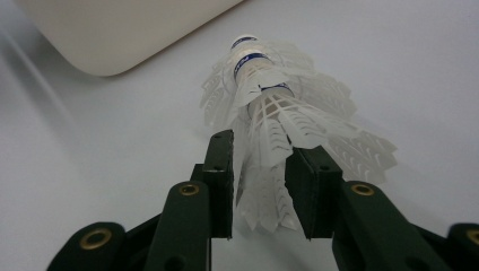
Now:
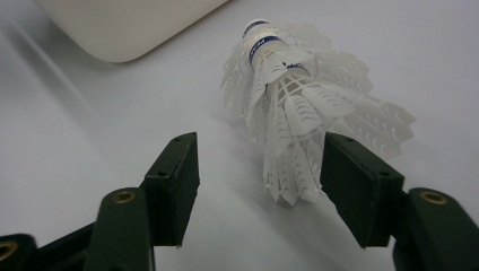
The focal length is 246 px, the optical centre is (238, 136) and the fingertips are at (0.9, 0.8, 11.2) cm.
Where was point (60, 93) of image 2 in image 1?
[45, 107]
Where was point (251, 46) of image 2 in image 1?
[235, 63]
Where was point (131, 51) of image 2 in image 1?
[118, 64]
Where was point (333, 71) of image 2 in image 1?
[318, 91]
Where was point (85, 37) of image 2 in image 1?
[70, 52]
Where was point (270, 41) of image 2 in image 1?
[255, 58]
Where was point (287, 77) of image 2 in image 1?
[268, 98]
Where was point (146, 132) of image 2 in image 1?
[129, 150]
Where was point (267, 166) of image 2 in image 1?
[244, 193]
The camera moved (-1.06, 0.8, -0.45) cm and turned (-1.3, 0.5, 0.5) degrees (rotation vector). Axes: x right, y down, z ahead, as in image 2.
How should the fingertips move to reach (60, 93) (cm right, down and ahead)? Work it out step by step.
In image 1: (45, 107)
Lens distortion: small
Corrected for the turn = (45, 107) rotated by (1.3, -0.5, -0.5) degrees = (41, 103)
Shift in x = 41 - 60 = -19 px
Pixels from centre = 41 - 238 = -197 px
Depth = (focal length * move right - pixels from centre * move ahead) / shift = (246 * (-1.06) - (-197) * (-0.45)) / (-19) = (-260.76 - 88.65) / (-19) = -349.41 / (-19) = 18.4 cm
Right of the camera ≈ -13.5 cm
Down from the camera ≈ -3.2 cm
Offset = (right, down, depth) - fingertips = (-13.5, -3.2, 18.4) - (0.9, 0.8, 11.2) = (-14.4, -4.0, 7.2) cm
Between the fingers? no
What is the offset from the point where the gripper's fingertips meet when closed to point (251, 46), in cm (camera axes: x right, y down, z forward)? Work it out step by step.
In image 1: (235, 63)
Lens distortion: small
Corrected for the turn = (235, 63) rotated by (1.3, -0.5, -0.5) degrees = (232, 57)
Shift in x = 232 - 251 = -19 px
Pixels from centre = 232 - 238 = -6 px
Depth = (focal length * move right - pixels from centre * move ahead) / shift = (246 * (-1.06) - (-6) * (-0.45)) / (-19) = (-260.76 - 2.7) / (-19) = -263.46 / (-19) = 13.9 cm
Right of the camera = (x - centre x) * depth / focal length = (251 - 238) * 13.9 / 246 = 0.7 cm
Down from the camera = (y - centre y) * depth / focal length = (46 - 136) * 13.9 / 246 = -5.1 cm
Offset = (right, down, depth) - fingertips = (0.7, -5.1, 13.9) - (0.9, 0.8, 11.2) = (-0.2, -5.9, 2.7) cm
Between the fingers? no
